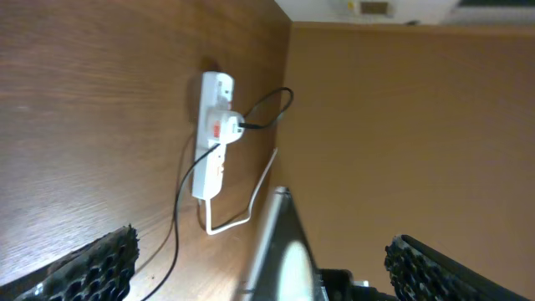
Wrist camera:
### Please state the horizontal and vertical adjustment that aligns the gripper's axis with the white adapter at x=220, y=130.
It's 7.0 centimeters left and 7.7 centimeters down in the gripper's frame.

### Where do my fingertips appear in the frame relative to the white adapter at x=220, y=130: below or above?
In the frame, the fingertips are below the white adapter at x=220, y=130.

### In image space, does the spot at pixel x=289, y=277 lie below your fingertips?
Yes.

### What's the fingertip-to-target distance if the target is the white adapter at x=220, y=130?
Looks like 31.8 centimeters.

